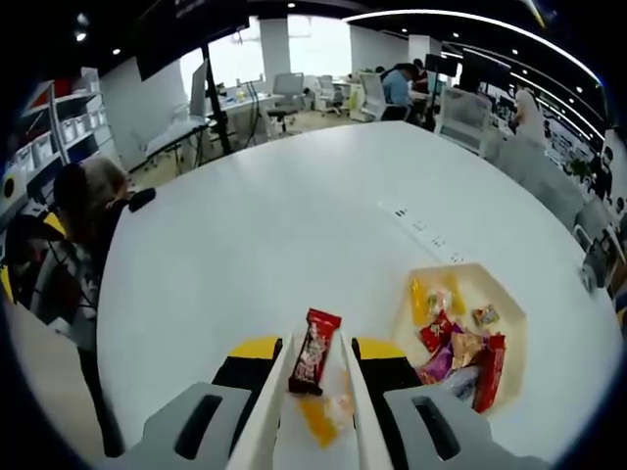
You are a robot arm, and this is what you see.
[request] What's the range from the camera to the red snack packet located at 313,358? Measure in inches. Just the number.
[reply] 7.0
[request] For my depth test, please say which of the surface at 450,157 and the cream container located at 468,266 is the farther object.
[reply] surface at 450,157
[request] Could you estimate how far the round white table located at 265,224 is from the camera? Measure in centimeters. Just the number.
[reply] 33.2
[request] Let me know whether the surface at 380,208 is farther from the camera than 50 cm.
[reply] no
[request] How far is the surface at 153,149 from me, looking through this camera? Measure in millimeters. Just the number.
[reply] 500
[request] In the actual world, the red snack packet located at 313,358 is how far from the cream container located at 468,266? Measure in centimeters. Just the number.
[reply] 22.1
